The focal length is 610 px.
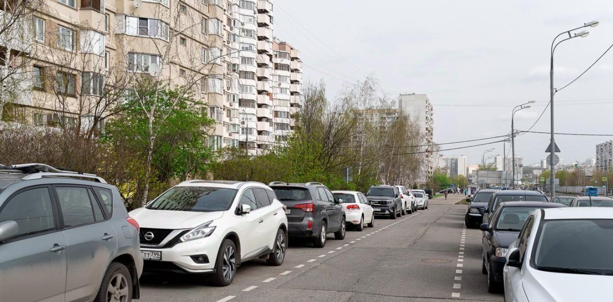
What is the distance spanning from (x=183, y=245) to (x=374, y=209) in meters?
23.7

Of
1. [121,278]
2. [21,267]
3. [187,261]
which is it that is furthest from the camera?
[187,261]

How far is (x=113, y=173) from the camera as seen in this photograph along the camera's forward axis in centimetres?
1488

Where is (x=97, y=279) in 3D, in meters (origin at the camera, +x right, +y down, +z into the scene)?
(-2.13, 1.31, 6.23)

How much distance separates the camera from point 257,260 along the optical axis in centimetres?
1353

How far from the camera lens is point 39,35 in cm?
2317

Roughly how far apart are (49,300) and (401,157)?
74.7m

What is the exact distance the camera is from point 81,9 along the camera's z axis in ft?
104

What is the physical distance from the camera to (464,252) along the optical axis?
1570 centimetres

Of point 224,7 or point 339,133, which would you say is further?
point 224,7

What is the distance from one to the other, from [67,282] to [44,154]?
8.48m

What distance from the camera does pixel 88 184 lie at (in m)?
6.63

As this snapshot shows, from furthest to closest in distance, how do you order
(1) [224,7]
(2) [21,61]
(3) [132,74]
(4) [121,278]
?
(1) [224,7]
(3) [132,74]
(2) [21,61]
(4) [121,278]

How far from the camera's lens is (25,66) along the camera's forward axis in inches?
689

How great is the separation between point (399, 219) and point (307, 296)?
24079 mm

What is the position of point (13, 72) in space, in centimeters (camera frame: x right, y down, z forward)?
(-732, -196, 1530)

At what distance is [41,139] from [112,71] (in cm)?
918

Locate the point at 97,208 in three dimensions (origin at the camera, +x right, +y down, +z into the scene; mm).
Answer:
(-2273, 626, 6672)

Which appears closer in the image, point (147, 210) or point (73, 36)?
point (147, 210)

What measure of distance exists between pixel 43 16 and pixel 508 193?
21.0m

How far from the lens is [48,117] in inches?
722

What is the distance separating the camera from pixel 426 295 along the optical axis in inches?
366

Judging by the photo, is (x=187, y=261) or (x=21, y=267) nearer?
(x=21, y=267)
